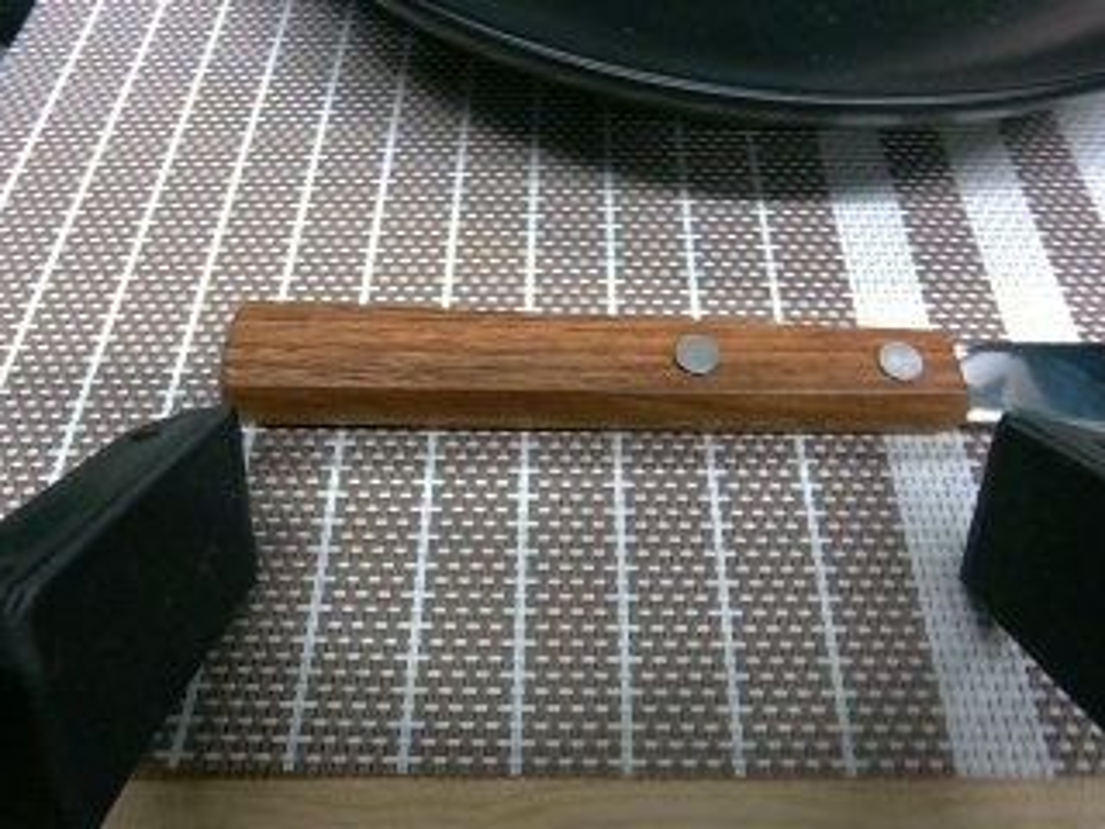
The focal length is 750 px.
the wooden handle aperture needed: 1.5 centimeters.
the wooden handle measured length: 9.7 centimeters.
